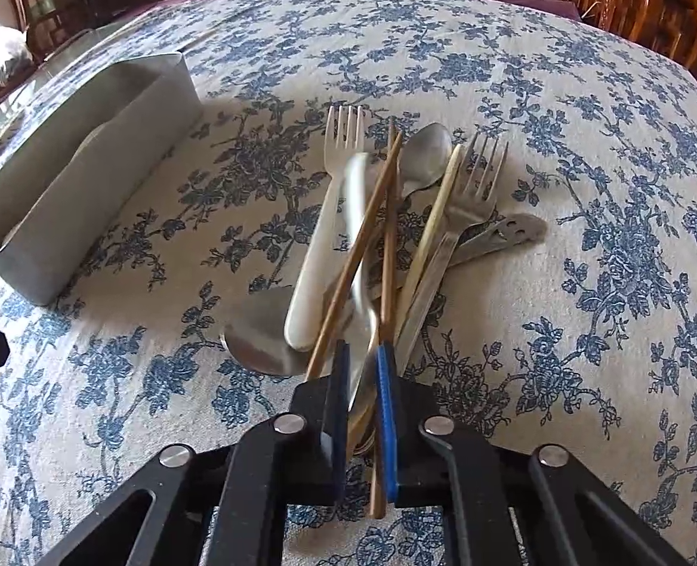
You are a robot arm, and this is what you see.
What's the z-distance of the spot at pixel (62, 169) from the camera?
9.6 in
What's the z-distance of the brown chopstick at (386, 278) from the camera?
5.9 in
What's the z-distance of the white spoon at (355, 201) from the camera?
6.9 in
